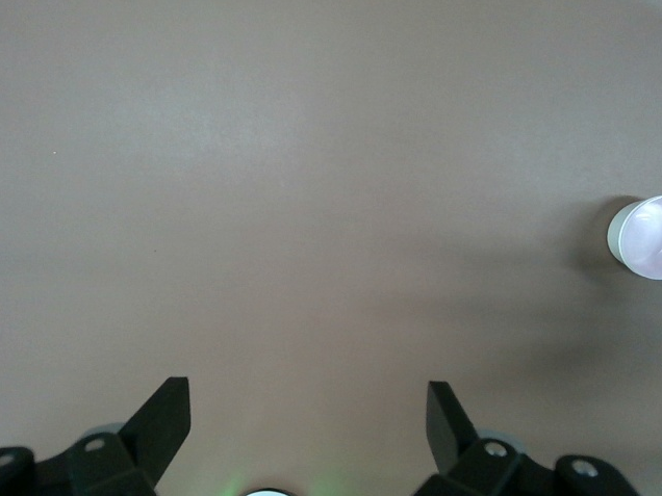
[request] Which of these two is further from the camera: pixel column 457, row 442, pixel column 385, row 201?
[reply] Pixel column 385, row 201.
[request] What's the depth of pixel column 560, row 203 in this frame?
[reply] 0.601 m.
[request] Is the white bowl near column 619, row 235 more distant from the camera than 0.41 m? (Y/N)
[reply] Y.
[request] Determine the distance from the white bowl near column 619, row 235 to pixel column 560, row 203.
[reply] 0.091 m.
[request] Is the gap between the camera and pixel column 16, row 115 smaller than 0.43 m? (Y/N)
[reply] N.
[request] So how far away from us is pixel column 550, row 476 in this picture?
[reply] 0.100 m.
